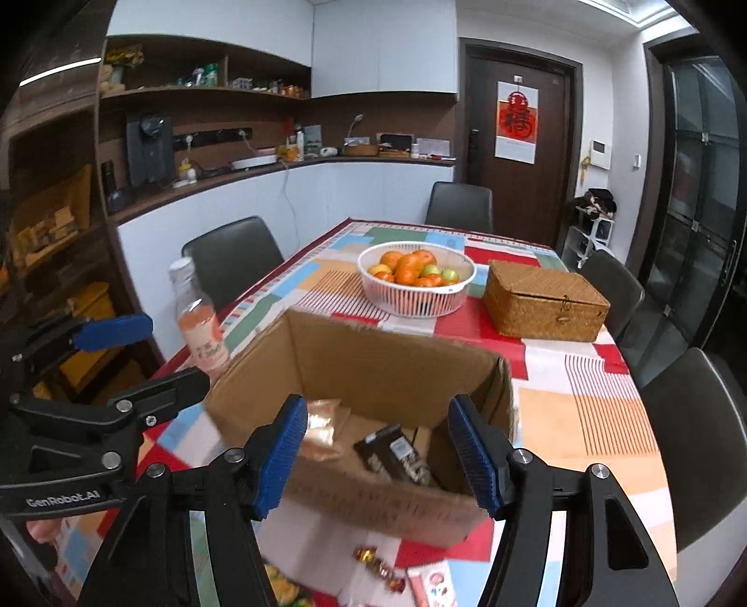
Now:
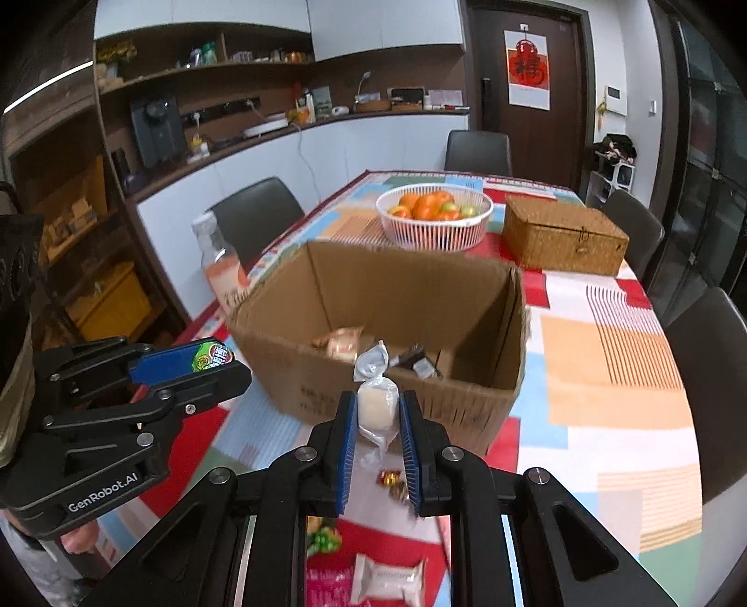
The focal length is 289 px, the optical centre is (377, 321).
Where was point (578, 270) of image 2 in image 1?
[557, 337]
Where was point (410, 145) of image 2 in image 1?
[393, 194]
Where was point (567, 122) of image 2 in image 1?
[551, 177]
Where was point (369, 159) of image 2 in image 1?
[352, 205]
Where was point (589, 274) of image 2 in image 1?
[568, 342]
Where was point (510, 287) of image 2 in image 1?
[496, 376]
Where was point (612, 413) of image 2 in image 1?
hidden
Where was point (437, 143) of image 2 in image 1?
[420, 193]
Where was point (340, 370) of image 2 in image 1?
[323, 471]
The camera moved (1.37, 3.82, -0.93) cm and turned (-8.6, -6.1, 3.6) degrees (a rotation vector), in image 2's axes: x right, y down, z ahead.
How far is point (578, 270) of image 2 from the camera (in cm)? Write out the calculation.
In image 1: (557, 337)
Lens distortion: too large to triangulate
Estimated depth ≈ 46.3 cm
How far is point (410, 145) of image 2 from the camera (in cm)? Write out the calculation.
In image 1: (393, 194)
Lens distortion: too large to triangulate
Estimated depth ≈ 168.7 cm
